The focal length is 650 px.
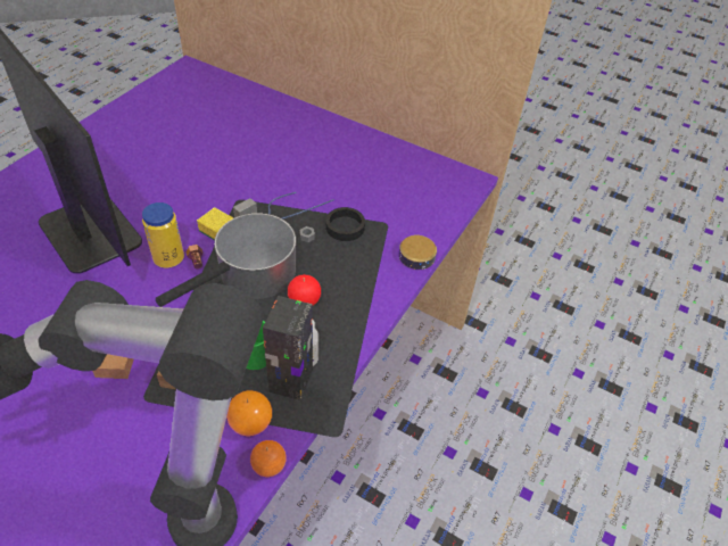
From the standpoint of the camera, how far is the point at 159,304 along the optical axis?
123.0 cm

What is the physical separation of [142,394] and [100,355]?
41.4 centimetres

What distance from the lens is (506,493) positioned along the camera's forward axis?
5.983 feet

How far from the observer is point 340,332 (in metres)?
1.35

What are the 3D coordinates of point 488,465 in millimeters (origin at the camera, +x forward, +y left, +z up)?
(1876, -359, -556)

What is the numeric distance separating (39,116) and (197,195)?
15.62 inches

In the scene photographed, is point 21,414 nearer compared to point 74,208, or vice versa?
point 21,414

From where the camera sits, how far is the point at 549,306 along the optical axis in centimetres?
229.4

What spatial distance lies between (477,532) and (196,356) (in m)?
1.36

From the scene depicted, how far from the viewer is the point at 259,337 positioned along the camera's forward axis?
4.267 feet

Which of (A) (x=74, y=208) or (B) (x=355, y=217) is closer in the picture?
(A) (x=74, y=208)

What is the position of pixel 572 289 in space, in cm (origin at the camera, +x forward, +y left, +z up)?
(235.5, -75.5, -6.0)

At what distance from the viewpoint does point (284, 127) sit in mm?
1814

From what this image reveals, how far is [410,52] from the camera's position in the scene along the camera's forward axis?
5.304 ft

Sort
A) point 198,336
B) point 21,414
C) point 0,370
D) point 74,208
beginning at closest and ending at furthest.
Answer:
point 198,336 < point 0,370 < point 21,414 < point 74,208

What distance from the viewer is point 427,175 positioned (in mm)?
1706

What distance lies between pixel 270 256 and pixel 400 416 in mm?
756

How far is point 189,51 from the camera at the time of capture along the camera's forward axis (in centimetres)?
202.7

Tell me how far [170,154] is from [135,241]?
0.34m

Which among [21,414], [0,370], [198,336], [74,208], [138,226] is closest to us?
[198,336]

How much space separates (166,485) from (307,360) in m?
0.38

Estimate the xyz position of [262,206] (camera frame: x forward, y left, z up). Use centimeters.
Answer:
(159.2, 24.9, 16.3)
